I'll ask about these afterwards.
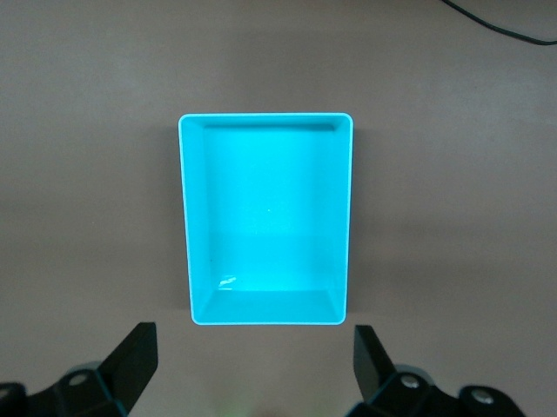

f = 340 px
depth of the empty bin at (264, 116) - 18.0 inches.
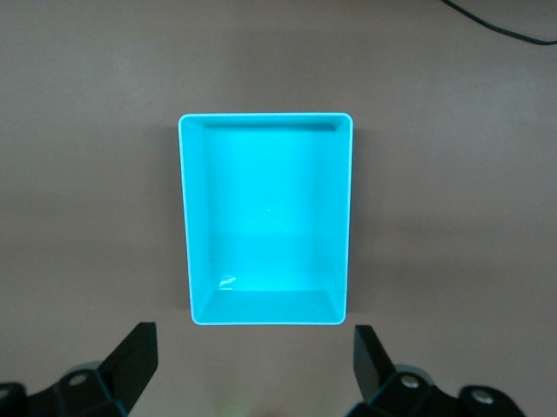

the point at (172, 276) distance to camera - 23.5 inches.
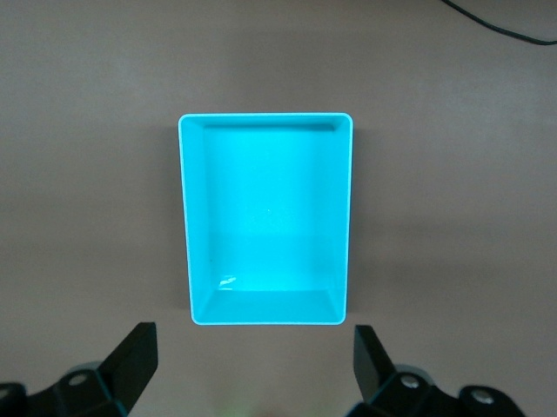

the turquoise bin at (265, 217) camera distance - 22.4 inches.
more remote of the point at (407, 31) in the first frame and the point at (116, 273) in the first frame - The point at (116, 273) in the first frame.
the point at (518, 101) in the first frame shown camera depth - 20.8 inches.
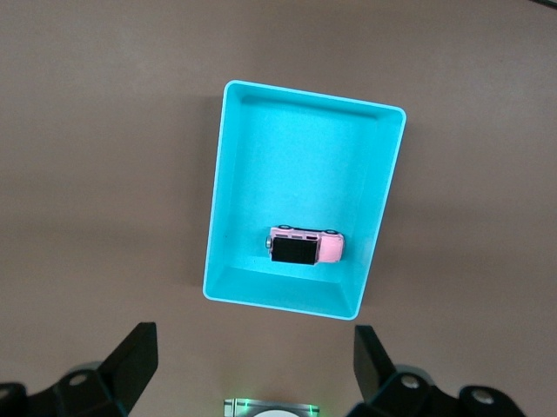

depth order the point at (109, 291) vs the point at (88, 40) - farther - The point at (109, 291).
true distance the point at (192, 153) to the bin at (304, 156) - 7.1 inches.
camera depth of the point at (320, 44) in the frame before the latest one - 20.3 inches.
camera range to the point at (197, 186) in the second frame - 20.5 inches.
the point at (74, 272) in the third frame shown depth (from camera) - 23.6 inches.
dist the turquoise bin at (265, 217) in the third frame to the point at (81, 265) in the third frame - 13.5 inches.
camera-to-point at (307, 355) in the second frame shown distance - 24.6 inches.
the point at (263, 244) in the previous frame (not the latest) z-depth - 22.8 inches.
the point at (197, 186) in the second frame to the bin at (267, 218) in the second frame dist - 5.0 inches.
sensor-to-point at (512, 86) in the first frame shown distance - 20.7 inches.
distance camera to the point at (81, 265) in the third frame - 23.5 inches.
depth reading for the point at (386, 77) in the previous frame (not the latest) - 20.7 inches.
